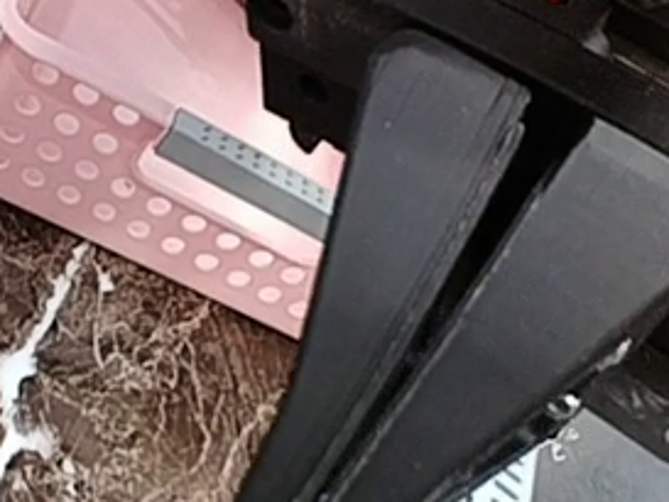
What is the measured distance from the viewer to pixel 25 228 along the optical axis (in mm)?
300

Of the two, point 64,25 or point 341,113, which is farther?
point 64,25

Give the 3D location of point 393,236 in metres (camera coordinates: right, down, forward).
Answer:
(0.007, -0.002, 0.094)

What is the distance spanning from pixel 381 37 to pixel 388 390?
0.151ft

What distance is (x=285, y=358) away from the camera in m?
0.349

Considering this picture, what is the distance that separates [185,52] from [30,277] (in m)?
0.172

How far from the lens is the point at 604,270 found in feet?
0.294

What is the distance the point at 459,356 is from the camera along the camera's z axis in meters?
0.089

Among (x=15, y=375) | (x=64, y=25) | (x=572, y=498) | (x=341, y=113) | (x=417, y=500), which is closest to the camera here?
(x=417, y=500)

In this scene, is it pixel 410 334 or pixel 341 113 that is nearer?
pixel 410 334

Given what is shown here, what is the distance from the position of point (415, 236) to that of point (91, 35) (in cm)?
32.6

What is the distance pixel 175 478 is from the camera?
0.281 meters

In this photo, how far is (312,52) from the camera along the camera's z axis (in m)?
0.119

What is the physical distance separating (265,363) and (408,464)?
0.255 m

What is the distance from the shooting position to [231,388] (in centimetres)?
32.2

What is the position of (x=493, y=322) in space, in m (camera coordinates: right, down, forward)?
(0.017, 0.007, 0.090)

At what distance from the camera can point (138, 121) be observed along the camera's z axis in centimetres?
26.3

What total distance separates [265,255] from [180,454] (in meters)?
0.079

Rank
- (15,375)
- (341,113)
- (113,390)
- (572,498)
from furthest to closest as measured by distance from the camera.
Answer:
1. (572,498)
2. (113,390)
3. (15,375)
4. (341,113)

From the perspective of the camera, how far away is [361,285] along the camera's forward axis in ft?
0.306

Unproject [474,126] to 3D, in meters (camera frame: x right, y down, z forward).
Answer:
(0.016, -0.014, 0.096)
